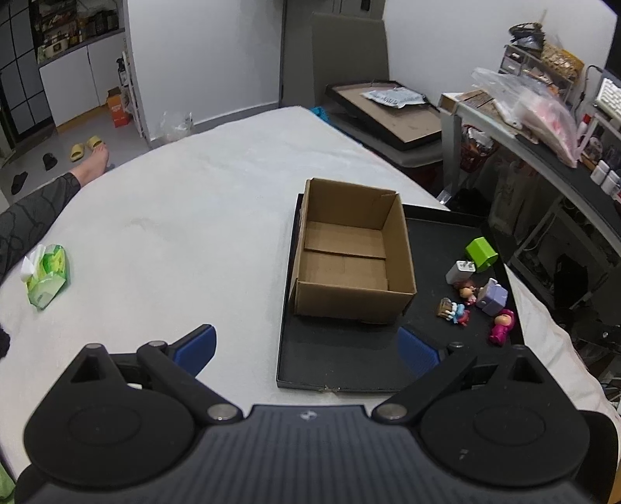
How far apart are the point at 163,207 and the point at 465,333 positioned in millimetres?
617

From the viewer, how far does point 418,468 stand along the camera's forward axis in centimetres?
4.0

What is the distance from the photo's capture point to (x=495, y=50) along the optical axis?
0.609 meters

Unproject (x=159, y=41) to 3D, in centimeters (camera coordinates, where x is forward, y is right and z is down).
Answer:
(103.4, -77.2, -113.2)

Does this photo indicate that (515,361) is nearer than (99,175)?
Yes

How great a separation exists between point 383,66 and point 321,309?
1091 mm

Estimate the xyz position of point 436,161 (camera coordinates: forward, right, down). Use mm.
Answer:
(792, 396, -298)

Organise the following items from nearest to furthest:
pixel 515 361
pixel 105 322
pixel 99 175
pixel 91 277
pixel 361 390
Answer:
pixel 515 361, pixel 361 390, pixel 105 322, pixel 91 277, pixel 99 175

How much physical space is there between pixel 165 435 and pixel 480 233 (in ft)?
2.135

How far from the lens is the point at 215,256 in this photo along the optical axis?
0.472m

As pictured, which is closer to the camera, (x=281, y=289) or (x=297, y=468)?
(x=297, y=468)

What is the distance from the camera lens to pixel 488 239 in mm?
525

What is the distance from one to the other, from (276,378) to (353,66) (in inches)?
41.84

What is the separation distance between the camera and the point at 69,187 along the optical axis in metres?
0.562

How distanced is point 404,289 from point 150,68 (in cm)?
161.6

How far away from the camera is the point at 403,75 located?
97.1 cm

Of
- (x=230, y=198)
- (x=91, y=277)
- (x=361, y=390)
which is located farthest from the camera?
(x=230, y=198)

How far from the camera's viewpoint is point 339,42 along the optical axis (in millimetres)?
820

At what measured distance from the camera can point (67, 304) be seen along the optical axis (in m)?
0.384

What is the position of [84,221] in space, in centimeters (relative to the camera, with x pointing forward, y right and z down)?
(51.4, -51.4, -8.6)

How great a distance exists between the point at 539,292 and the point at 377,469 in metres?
1.071

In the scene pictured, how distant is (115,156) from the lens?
4.703 feet

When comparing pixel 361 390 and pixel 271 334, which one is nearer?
pixel 361 390
